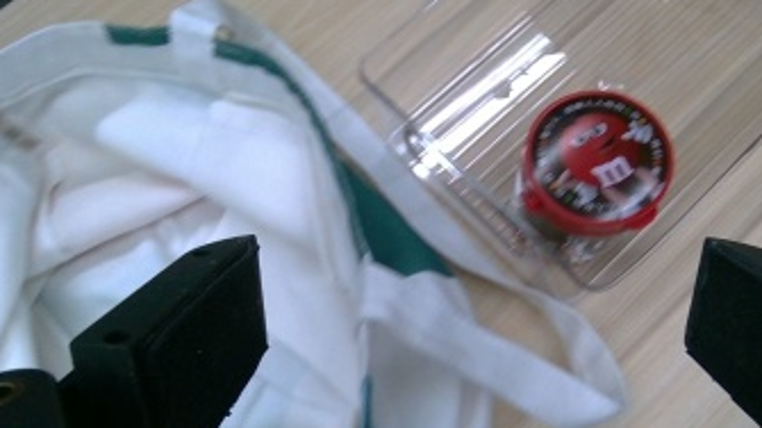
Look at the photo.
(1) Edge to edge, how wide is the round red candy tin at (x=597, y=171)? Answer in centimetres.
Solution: 6.3
